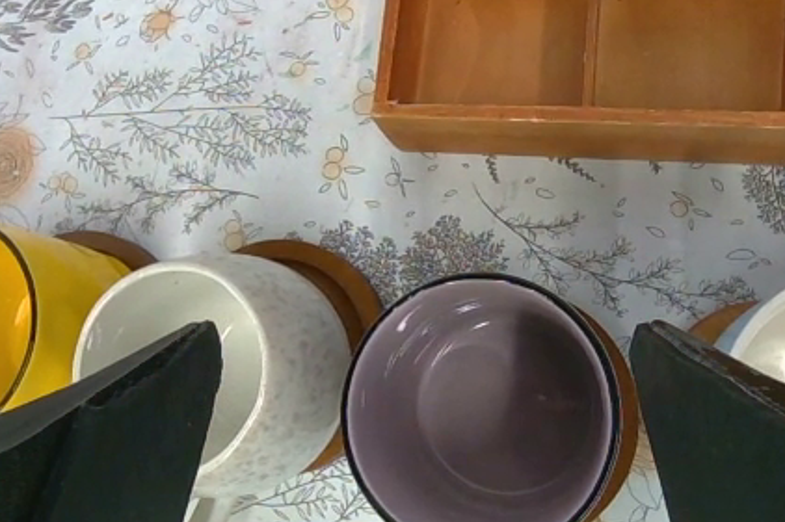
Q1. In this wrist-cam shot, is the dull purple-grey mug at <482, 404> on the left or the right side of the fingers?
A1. For the dull purple-grey mug at <482, 404>, it's right.

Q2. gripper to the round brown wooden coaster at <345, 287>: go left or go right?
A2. Left, judging by the image.

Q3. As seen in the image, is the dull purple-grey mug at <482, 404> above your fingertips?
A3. No.

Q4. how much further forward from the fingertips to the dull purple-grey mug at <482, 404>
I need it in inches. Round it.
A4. About 3 in along the axis.

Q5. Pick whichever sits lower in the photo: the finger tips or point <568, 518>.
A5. In the photo, point <568, 518> appears lower than the finger tips.

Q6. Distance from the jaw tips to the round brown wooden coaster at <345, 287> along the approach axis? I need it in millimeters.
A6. 119 mm from the fingertips.

